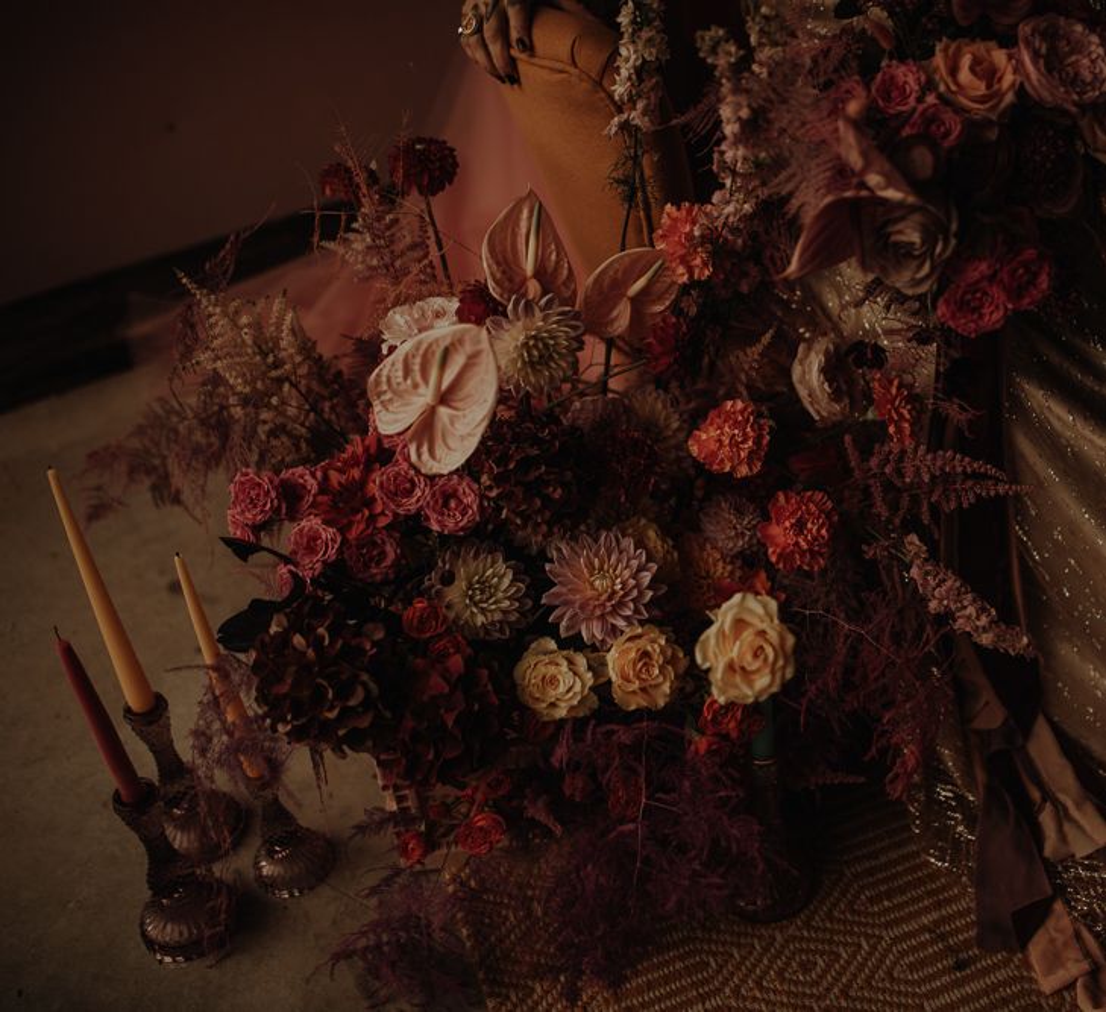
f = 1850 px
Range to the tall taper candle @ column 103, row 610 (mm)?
approx. 1456 mm
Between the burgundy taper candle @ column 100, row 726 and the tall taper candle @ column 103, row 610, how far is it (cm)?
approx. 9.3 cm
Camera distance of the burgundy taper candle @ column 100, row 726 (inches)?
approx. 57.8 in
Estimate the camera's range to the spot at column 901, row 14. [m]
approx. 1.324 m
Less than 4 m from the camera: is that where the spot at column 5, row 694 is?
yes
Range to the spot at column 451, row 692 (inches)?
approx. 53.9 in
